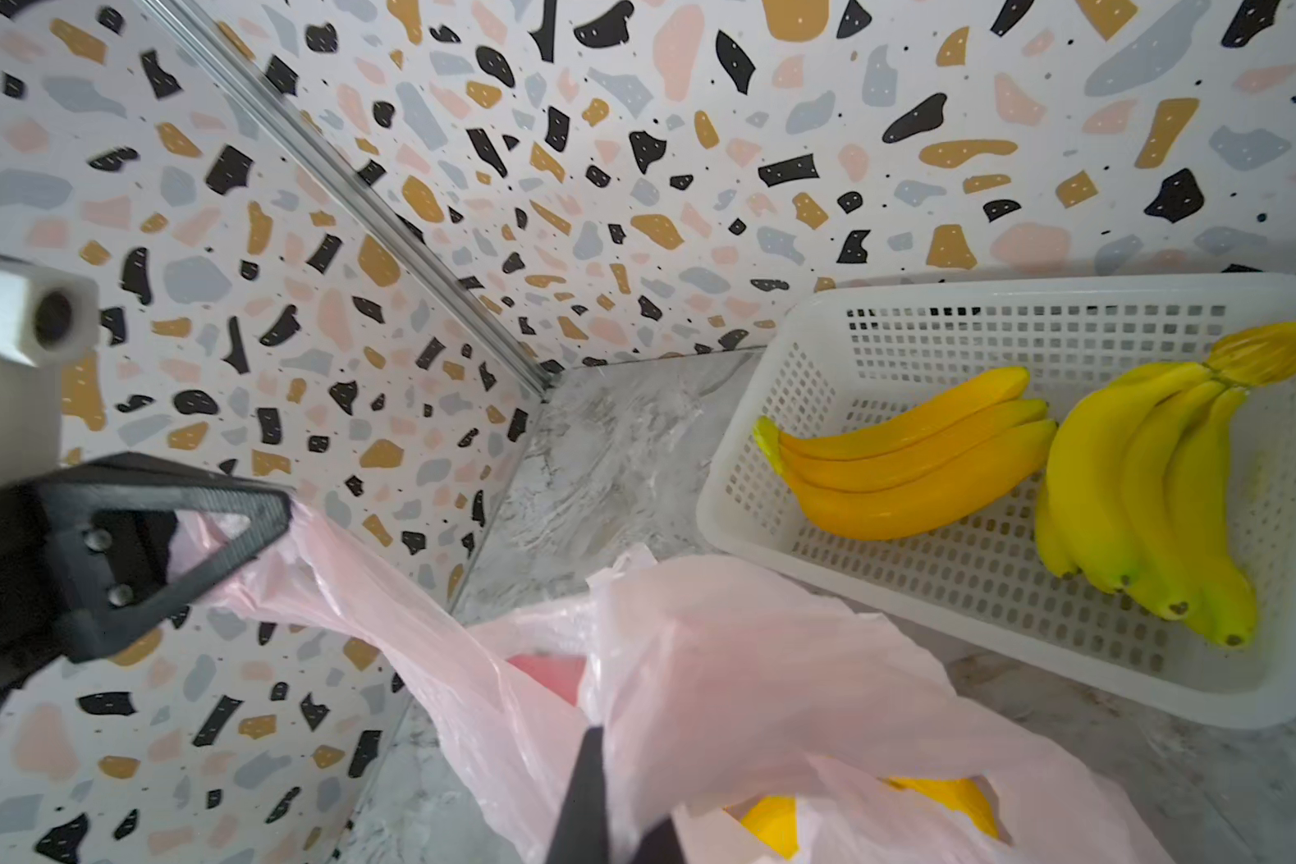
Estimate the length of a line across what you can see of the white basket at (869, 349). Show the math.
Actual span ≈ 26.0 cm
Opposite edges: (991, 648), (1116, 280)
Span in the image = √((1116 - 991)² + (648 - 280)²) = 389 px
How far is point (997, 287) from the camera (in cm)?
43.1
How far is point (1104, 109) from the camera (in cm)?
39.3
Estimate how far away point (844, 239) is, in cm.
55.0
